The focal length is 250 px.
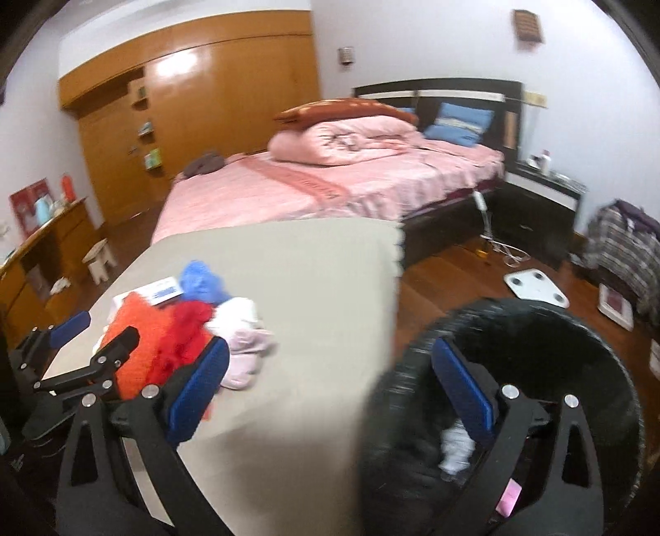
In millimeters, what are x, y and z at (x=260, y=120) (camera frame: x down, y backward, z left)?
(-1947, -2782, 910)

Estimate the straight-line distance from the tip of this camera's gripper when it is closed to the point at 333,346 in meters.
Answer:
0.135

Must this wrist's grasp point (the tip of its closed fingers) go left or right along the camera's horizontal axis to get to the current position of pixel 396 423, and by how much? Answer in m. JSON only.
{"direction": "right", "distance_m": 0.044}

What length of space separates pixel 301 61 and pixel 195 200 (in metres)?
2.969

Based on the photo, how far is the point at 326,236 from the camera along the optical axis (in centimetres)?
44.5

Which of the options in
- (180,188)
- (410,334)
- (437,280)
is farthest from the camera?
(180,188)

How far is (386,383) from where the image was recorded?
17.9 centimetres

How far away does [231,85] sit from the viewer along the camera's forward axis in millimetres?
2336

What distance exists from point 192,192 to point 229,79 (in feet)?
7.559

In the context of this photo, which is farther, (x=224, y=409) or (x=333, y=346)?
(x=333, y=346)

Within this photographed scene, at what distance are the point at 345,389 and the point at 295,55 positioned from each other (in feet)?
12.406

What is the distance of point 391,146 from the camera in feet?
4.099

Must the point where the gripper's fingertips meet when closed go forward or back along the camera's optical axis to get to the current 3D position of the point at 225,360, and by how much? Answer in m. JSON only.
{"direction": "back", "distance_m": 0.027}

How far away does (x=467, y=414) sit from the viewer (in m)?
0.070

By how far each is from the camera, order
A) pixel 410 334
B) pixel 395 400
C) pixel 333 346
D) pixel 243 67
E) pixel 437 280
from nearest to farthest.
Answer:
pixel 395 400 < pixel 333 346 < pixel 410 334 < pixel 437 280 < pixel 243 67

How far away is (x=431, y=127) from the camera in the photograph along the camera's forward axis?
1485 millimetres

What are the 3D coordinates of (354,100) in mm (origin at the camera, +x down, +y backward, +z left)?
(-903, -1120, -127)

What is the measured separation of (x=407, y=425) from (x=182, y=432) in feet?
0.506

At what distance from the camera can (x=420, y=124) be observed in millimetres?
1773

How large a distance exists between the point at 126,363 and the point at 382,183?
0.959 metres

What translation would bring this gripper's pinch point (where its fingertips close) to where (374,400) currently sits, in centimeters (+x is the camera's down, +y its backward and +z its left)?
(6.2, -4.2, -3.2)

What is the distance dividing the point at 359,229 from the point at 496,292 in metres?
0.865

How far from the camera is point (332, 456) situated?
0.526 ft

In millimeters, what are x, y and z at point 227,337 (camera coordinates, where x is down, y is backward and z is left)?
(70, -241, 107)

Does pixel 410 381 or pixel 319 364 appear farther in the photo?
pixel 319 364

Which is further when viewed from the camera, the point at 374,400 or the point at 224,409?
the point at 224,409

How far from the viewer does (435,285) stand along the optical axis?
3.463 ft
